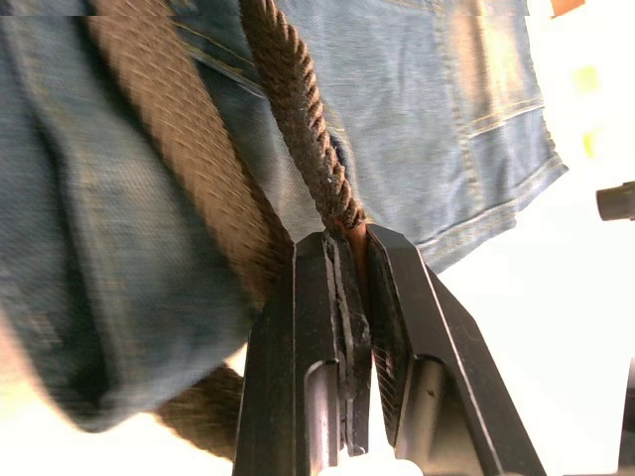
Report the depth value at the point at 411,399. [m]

The depth of the point at 411,399 is 0.063 meters.

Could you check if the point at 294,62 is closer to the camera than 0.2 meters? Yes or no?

Yes.

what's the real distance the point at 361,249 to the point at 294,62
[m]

Going straight from the point at 361,249 to the point at 294,62 covers 0.053 meters.

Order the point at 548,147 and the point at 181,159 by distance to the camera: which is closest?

Comparing how far the point at 548,147 and the point at 181,159 are from the camera, the nearer is the point at 181,159.

